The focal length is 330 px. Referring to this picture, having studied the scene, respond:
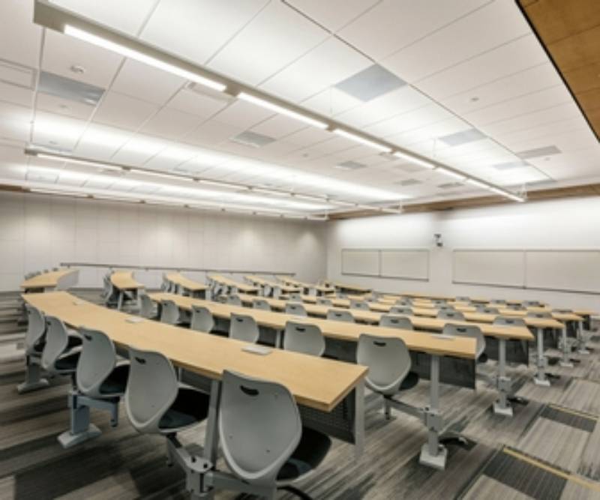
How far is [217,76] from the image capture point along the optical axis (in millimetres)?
2809

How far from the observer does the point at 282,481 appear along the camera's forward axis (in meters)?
1.45

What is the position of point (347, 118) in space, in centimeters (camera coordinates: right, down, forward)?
(70, -193, 484)

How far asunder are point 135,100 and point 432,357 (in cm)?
466

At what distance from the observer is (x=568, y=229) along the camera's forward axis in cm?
926

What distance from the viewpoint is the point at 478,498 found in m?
2.13

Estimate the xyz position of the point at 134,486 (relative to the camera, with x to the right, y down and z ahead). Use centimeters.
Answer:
(-109, 155, 218)

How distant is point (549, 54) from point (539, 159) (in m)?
4.53

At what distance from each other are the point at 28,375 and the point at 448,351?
4.27m

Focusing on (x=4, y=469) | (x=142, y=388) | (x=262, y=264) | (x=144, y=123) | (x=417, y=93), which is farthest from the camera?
(x=262, y=264)

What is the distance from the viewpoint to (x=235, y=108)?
462 centimetres

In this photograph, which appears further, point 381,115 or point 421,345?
point 381,115

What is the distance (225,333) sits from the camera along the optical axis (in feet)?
15.2

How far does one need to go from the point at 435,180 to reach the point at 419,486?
784 centimetres

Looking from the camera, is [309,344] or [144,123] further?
[144,123]

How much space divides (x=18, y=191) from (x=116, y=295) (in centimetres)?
610

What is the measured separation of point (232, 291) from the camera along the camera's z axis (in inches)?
361

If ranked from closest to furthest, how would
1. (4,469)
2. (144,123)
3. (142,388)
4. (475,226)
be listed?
1. (142,388)
2. (4,469)
3. (144,123)
4. (475,226)

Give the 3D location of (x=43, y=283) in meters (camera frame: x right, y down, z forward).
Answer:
(-4.57, 0.60, 5.89)

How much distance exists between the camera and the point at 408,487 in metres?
2.22

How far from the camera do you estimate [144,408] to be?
72.7 inches

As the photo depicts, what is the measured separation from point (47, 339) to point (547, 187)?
10902mm
